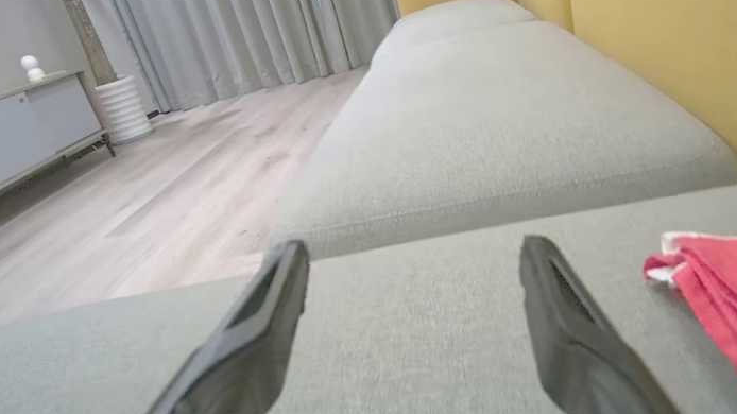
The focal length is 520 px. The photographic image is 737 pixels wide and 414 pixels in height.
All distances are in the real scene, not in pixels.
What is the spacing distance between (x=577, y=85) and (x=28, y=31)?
10.541 ft

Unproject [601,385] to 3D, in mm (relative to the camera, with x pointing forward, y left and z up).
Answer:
(73, -34, -26)

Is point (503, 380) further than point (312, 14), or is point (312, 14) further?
point (312, 14)

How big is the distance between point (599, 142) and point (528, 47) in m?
0.575

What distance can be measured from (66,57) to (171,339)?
341.2cm

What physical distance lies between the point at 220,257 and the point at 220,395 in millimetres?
1403

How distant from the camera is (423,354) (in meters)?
0.291

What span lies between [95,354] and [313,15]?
3452mm

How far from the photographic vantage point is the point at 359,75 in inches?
131.47

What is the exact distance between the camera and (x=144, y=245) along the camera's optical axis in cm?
164.2

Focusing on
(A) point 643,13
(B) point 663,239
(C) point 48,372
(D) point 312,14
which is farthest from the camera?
(D) point 312,14

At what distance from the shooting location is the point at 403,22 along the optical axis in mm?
2326

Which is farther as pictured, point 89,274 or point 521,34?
point 89,274

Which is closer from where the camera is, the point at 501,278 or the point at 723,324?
the point at 723,324

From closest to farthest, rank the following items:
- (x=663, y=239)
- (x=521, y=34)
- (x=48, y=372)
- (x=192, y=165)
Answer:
(x=663, y=239), (x=48, y=372), (x=521, y=34), (x=192, y=165)

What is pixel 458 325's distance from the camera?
307 millimetres

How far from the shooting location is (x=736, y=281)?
0.215 metres

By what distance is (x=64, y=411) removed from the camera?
33.7 cm

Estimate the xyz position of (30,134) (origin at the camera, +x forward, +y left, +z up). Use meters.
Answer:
(2.467, 1.527, 0.329)

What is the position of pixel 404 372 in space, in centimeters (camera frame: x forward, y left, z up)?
(28.2, -2.0, -9.0)

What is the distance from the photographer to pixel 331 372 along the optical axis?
0.977ft

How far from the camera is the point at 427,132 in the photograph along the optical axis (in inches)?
27.79

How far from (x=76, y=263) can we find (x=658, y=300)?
174.4cm
